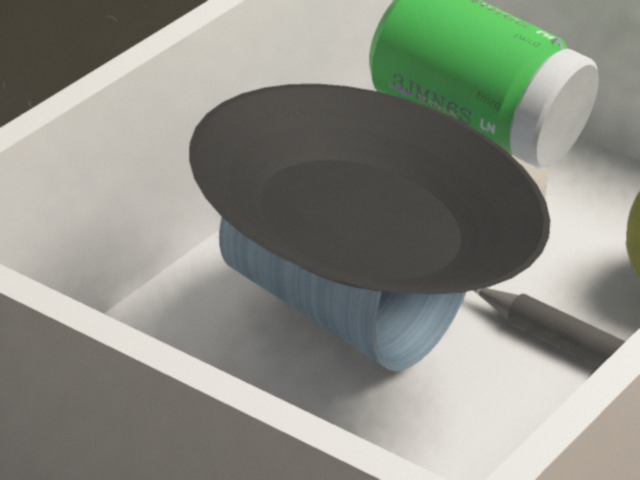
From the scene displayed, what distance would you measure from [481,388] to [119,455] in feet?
0.655

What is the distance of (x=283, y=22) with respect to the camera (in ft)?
3.317

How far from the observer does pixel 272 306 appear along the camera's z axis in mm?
978

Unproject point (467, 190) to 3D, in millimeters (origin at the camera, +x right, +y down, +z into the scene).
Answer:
(63, -21, 897)

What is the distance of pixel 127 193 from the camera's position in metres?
0.955

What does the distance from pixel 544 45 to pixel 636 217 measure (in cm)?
8.9

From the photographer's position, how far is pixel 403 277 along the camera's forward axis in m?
0.841

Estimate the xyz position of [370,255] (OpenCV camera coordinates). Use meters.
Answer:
(0.021, 0.006, 0.849)

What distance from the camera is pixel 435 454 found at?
892 mm

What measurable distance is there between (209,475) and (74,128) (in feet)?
0.677

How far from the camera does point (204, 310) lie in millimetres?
975

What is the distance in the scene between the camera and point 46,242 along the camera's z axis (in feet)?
3.014

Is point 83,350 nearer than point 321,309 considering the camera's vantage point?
Yes

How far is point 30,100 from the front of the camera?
1.135 metres

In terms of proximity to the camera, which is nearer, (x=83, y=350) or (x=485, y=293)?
(x=83, y=350)

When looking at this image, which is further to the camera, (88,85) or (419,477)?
(88,85)

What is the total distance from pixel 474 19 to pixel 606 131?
0.492 ft
